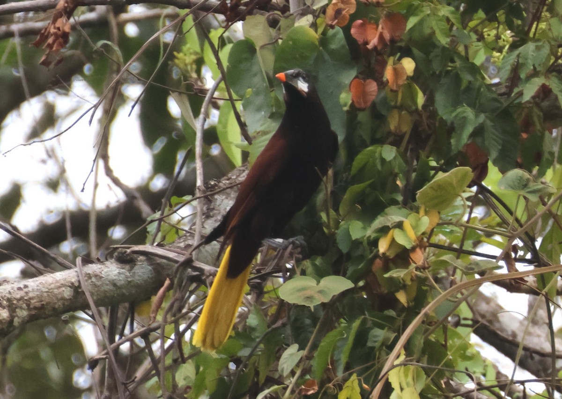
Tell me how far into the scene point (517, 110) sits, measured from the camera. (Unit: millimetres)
Roughly 1197 millimetres.
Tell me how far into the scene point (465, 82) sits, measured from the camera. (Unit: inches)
Roughly 46.5 inches.
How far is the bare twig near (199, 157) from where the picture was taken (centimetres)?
Roughly 128.3 centimetres.
